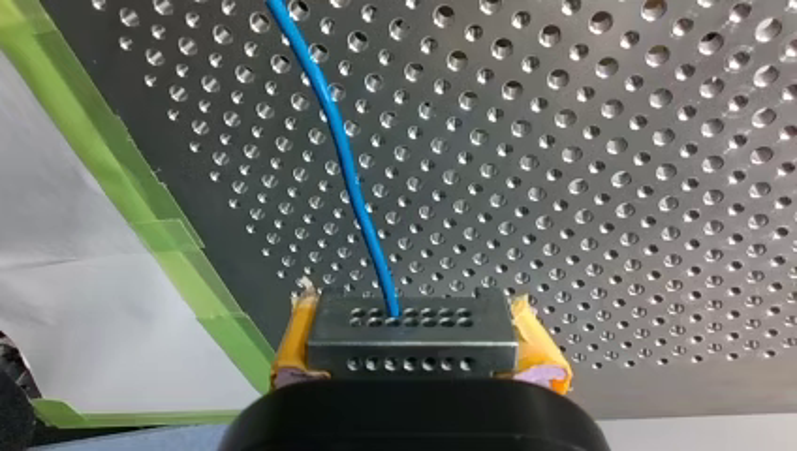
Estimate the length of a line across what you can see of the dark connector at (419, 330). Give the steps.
Real span ~ 4.0 cm
Endpoints: (311, 330), (514, 330)
Apparent span = 514 - 311 = 203 px
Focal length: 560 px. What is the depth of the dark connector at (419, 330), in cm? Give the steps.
Depth = focal length * real span / apparent span = 560 * 4.0 / 203 = 11.0 cm
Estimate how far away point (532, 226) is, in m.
0.308
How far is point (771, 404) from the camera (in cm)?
37.9
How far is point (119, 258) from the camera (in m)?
0.392
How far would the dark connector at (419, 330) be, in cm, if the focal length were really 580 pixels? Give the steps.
Depth = focal length * real span / apparent span = 580 * 4.0 / 203 = 11.4 cm
